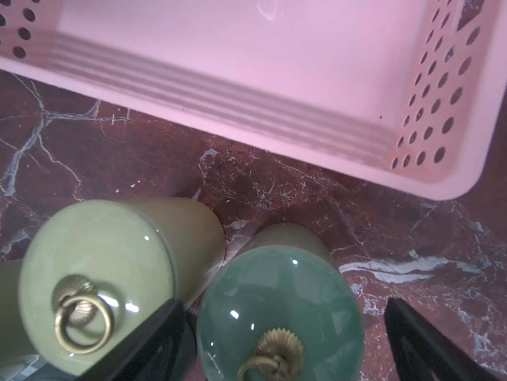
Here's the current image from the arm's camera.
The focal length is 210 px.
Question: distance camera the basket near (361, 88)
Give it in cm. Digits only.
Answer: 18.0

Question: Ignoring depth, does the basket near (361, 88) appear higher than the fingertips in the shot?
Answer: yes

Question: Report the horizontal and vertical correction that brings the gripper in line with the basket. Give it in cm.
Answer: 6.4 to the right, then 7.7 up

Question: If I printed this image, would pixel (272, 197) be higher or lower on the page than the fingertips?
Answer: higher

